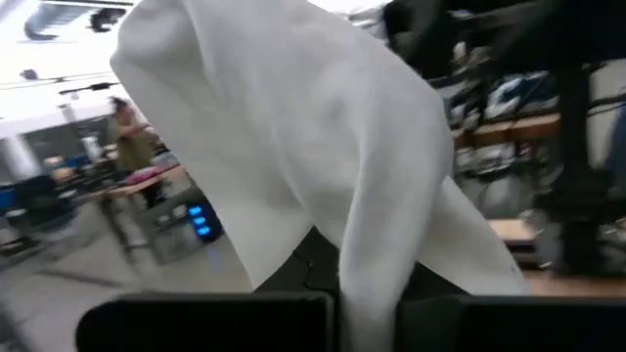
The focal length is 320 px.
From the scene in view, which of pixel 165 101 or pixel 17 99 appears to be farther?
pixel 17 99

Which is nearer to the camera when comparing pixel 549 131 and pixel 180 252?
pixel 549 131

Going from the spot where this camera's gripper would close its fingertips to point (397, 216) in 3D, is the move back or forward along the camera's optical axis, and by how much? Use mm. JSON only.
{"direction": "back", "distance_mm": 37}

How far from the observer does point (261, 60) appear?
8.9 centimetres

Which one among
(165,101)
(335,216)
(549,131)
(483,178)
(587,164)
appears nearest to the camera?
(335,216)

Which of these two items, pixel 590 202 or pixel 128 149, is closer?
pixel 590 202

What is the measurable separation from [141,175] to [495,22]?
335.7cm

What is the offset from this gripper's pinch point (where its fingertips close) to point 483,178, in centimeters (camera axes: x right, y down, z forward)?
(121.9, -2.1, 219.1)

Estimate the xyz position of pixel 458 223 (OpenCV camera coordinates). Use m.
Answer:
(0.048, 0.015, 0.106)

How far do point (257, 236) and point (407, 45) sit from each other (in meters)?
0.151

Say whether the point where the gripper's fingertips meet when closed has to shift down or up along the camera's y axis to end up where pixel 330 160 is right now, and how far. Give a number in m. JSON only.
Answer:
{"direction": "up", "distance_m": 0.024}

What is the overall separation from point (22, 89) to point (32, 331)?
275.3cm

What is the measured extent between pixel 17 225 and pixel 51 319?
1.718 m

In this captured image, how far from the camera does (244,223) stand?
0.112 m

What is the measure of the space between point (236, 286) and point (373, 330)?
2.566 m

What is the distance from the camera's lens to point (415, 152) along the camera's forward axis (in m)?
0.075

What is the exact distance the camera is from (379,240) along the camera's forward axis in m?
0.071

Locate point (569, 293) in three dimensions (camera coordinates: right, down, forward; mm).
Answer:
(408, 185, 501)

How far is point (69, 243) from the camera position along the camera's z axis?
12.515 ft

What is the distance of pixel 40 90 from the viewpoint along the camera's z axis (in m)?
3.662

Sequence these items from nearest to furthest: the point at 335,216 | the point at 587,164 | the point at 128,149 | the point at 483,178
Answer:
the point at 335,216, the point at 587,164, the point at 483,178, the point at 128,149

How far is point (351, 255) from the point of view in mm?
71

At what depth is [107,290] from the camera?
2860 millimetres

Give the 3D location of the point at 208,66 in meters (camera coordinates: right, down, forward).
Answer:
(-0.034, -0.035, 0.099)

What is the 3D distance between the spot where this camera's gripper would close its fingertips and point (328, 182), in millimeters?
32

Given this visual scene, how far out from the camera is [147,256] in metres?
3.380

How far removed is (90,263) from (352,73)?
4.462 m
